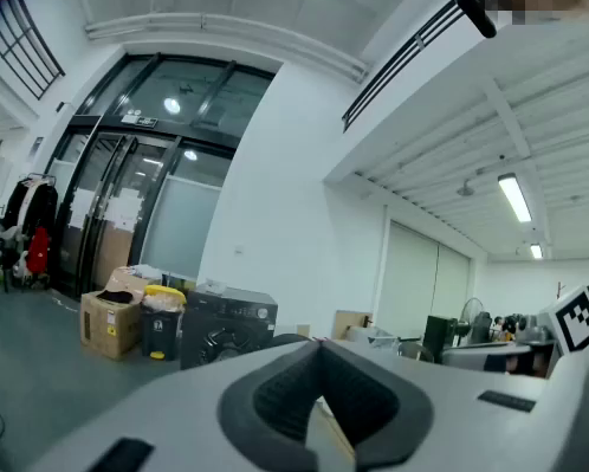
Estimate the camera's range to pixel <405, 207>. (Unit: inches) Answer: About 105.7 in.
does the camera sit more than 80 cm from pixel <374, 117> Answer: Yes.
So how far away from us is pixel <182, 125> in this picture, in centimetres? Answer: About 223.0 cm.
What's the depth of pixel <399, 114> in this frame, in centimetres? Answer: About 109.8 cm.
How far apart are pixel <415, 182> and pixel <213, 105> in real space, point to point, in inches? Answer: About 133.7 in.
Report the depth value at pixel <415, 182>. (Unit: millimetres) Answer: About 2173 mm.
